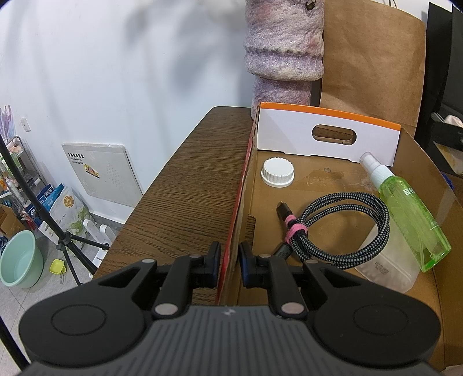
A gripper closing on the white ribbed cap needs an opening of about 0.039 m.
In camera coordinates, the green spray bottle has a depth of 0.126 m.
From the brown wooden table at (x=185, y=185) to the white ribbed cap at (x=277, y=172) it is 0.112 m.
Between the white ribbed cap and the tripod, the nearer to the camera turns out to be the white ribbed cap.
